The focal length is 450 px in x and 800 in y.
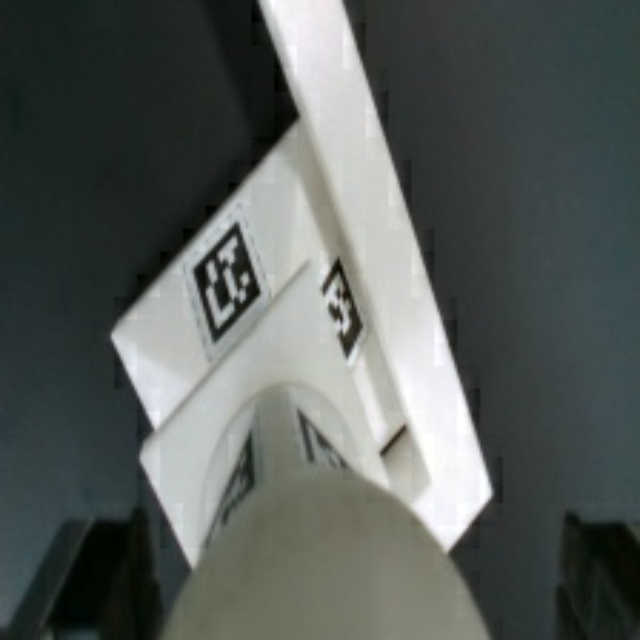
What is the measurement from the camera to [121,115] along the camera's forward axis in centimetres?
16.8

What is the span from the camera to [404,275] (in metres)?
0.16

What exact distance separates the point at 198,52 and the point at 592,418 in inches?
8.13

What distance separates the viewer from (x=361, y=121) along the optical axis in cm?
15.1

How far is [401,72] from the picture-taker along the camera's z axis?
0.601 feet

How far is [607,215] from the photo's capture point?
0.687 ft

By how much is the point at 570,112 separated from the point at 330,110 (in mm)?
117

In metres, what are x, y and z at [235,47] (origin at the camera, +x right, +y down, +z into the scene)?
(-0.034, -0.057, 0.171)

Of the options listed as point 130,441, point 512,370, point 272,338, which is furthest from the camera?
point 512,370

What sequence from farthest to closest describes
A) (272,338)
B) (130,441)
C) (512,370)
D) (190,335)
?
(512,370) > (130,441) > (190,335) > (272,338)

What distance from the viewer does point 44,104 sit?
0.535 feet

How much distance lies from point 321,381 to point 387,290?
44 millimetres

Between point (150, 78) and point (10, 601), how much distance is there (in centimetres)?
13.6

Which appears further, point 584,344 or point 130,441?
point 584,344

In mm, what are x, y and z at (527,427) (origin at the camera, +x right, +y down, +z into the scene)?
(98, 31, 219)

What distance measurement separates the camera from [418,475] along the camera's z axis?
185 millimetres

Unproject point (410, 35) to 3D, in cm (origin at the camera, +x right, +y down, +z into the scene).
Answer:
(3.4, -6.3, 18.2)

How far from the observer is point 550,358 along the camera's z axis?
215 millimetres

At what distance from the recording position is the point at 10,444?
7.01 inches

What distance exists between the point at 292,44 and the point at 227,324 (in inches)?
2.32

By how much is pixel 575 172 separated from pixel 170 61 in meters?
0.17

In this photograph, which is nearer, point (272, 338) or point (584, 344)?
point (272, 338)

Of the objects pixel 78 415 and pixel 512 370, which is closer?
pixel 78 415
